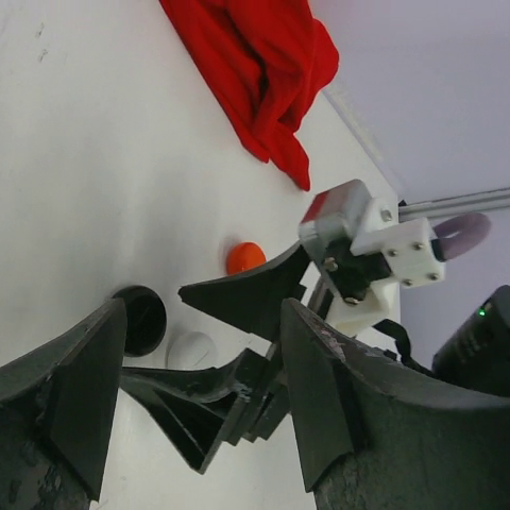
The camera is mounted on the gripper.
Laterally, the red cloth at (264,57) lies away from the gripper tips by 2 inches right.
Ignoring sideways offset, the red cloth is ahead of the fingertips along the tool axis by 12 inches.
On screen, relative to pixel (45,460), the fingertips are higher.
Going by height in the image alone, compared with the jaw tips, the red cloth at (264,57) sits higher.
